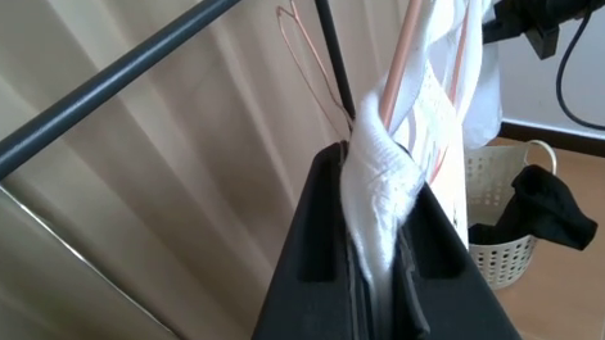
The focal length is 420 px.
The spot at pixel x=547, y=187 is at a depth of 103.8 cm.
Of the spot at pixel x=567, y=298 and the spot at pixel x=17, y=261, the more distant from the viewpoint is the spot at pixel x=567, y=298.
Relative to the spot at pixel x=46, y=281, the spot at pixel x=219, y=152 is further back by 17.5 cm.
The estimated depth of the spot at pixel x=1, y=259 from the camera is 58.1 cm.
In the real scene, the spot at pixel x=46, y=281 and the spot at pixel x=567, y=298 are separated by 131.3 cm, point to point.
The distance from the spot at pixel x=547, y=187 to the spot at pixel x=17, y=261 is 112.4 cm.
